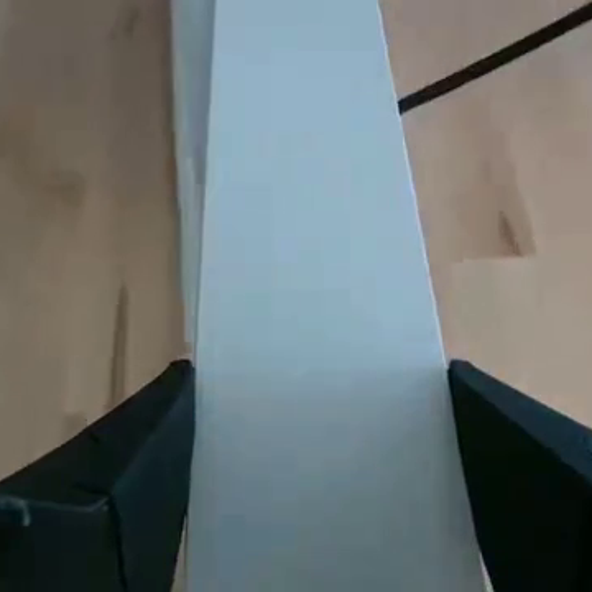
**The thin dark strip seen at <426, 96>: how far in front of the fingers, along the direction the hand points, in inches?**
6.0 inches

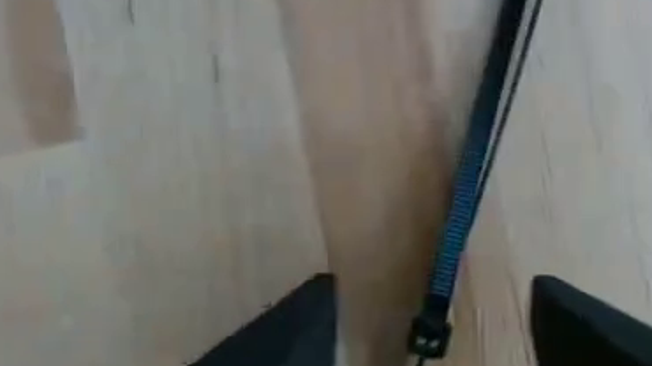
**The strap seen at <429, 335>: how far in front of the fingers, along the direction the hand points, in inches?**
0.3 inches

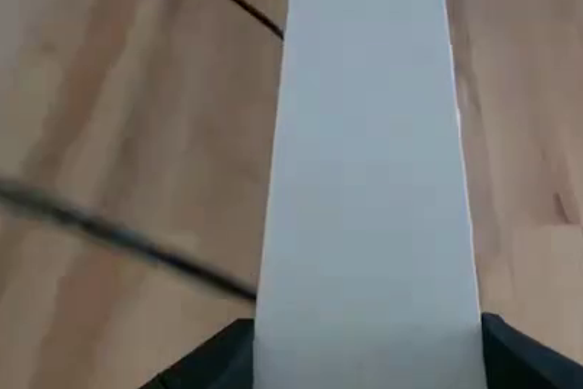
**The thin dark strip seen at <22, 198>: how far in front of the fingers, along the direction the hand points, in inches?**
5.9 inches

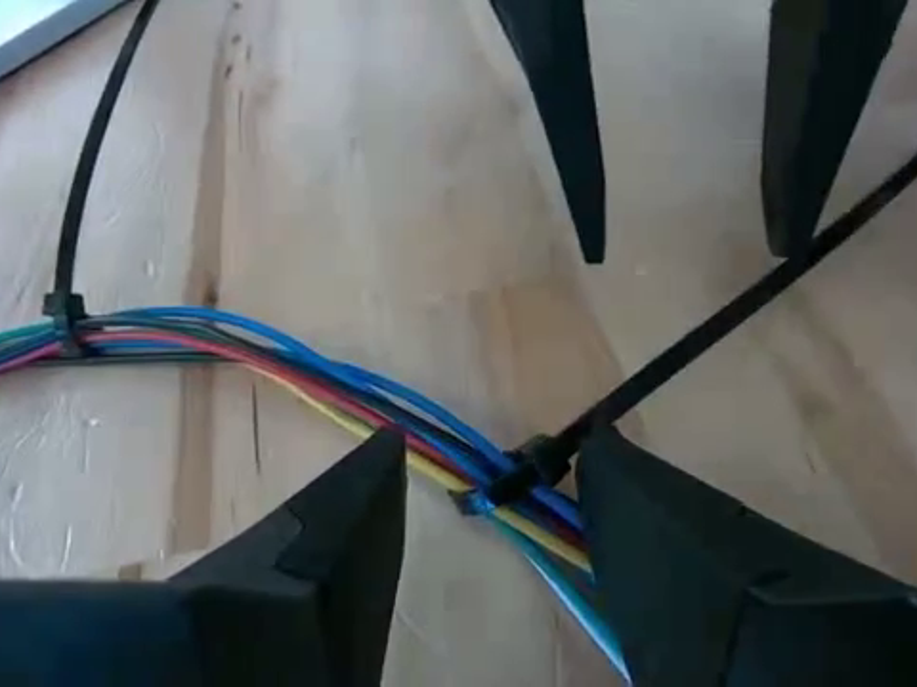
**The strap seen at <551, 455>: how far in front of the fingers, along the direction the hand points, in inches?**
0.3 inches

